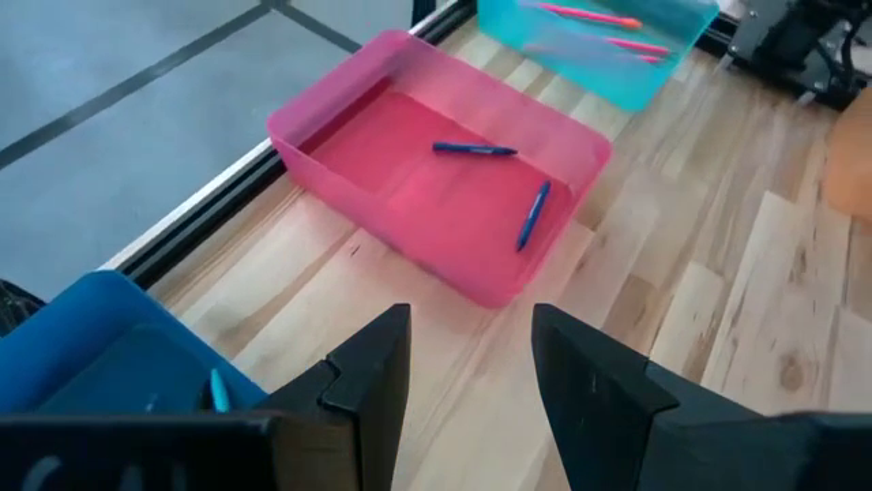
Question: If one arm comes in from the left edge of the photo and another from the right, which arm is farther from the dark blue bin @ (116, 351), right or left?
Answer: right

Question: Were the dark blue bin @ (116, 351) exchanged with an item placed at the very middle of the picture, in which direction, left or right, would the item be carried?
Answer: left

